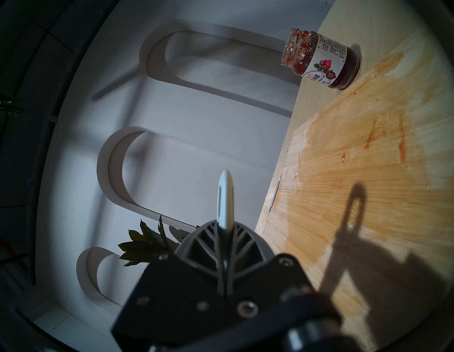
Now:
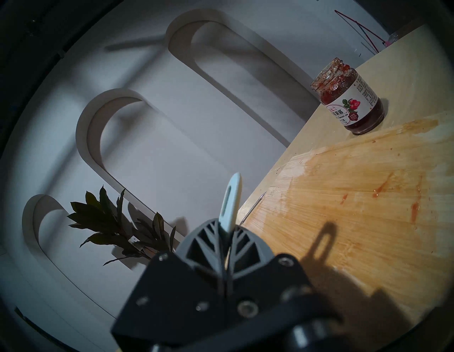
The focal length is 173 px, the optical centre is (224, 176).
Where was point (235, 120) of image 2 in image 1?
[235, 114]
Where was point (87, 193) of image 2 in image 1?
[130, 231]
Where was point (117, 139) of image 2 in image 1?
[137, 174]
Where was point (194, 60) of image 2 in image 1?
[175, 75]
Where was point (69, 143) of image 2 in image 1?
[97, 194]
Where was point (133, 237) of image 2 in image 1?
hidden
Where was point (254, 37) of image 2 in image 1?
[221, 29]
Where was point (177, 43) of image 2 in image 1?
[154, 66]
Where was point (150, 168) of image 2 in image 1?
[176, 188]
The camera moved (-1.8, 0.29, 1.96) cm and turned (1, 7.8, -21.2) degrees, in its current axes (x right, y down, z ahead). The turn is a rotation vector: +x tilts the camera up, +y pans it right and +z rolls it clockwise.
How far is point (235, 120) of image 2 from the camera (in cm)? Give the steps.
Match in image 1: (235, 114)
Lens distortion: small
Without the rotation = (235, 114) rotated by (-1, -7.8, 21.2) degrees = (233, 122)
Shift in x = 233 - 235 = -2 px, too small to triangulate
Estimated depth ~ 158.0 cm
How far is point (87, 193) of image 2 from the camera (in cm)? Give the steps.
Match in image 1: (130, 231)
Lens distortion: too large to triangulate
Estimated depth ~ 113.4 cm
